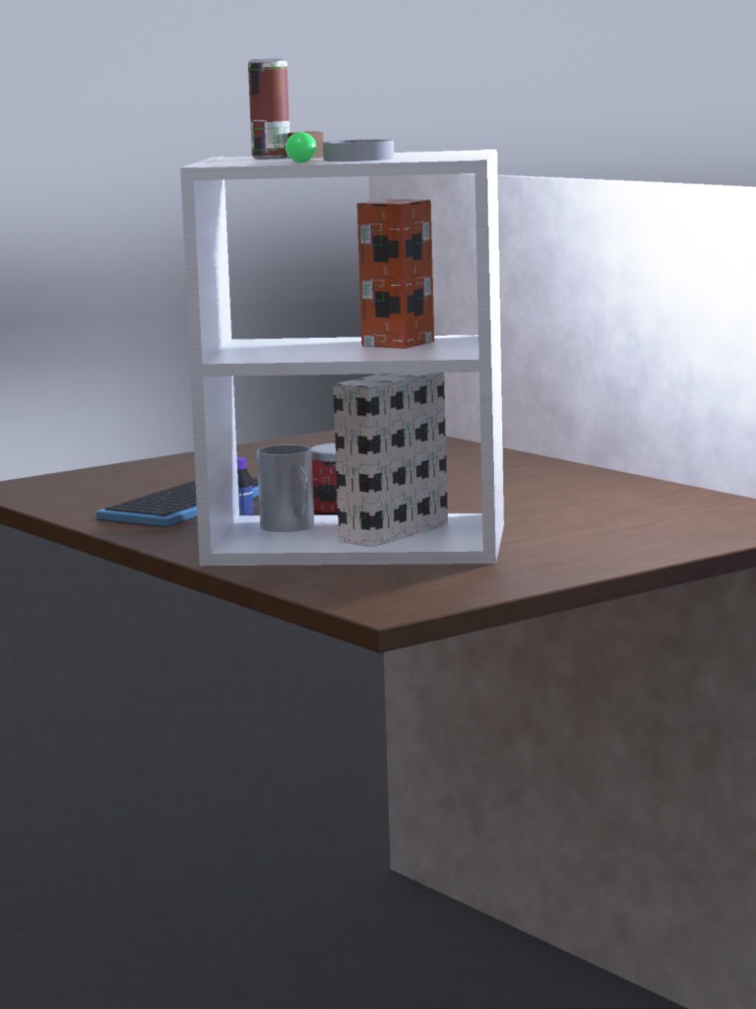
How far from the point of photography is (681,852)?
11.825 feet

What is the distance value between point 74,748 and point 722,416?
220.0cm

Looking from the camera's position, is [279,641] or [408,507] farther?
[279,641]

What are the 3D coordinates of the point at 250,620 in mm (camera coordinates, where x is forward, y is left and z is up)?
(6163, 349, -317)

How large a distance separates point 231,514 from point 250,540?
10.7cm

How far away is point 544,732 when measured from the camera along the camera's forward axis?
151.46 inches

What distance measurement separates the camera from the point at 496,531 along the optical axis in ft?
9.907

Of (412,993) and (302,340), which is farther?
(412,993)

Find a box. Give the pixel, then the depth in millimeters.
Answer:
(396, 273), 3045 millimeters

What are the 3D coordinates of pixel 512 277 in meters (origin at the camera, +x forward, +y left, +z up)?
(3.740, -0.224, 0.377)

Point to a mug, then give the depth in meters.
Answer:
(285,488), 3.136 meters

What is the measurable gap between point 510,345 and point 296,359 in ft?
2.769

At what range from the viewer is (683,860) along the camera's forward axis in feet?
11.821

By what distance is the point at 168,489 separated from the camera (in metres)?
3.474

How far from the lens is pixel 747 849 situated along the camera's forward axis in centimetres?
347.8

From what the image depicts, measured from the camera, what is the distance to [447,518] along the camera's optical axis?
10.371 ft

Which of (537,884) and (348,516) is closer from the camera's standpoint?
(348,516)

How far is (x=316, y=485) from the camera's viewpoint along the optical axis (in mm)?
3325

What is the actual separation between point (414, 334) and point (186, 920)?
1459mm
